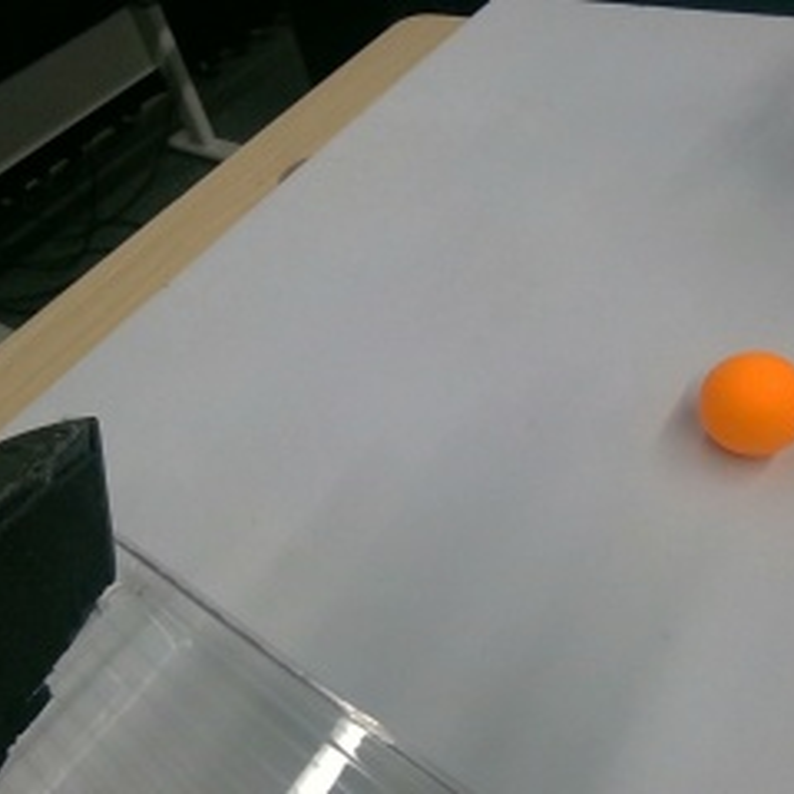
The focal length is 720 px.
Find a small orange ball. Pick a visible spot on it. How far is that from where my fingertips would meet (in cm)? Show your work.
Where the fingertips would meet: pixel (458, 445), depth ≈ 11.4 cm
Small orange ball: pixel (755, 392), depth ≈ 26.7 cm
Ahead = object depth - fingertip depth = 26.7 - 11.4 = 15.3 cm
Right of the fingertips ≈ 12.4 cm
Down from the fingertips ≈ -1.0 cm
Distance = √(ahead² + right² + down²) = √(15.3² + 12.4² + (-1.0)²) = 19.7 cm
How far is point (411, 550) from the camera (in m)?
0.293
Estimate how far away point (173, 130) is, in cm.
203.4
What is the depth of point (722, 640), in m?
0.248
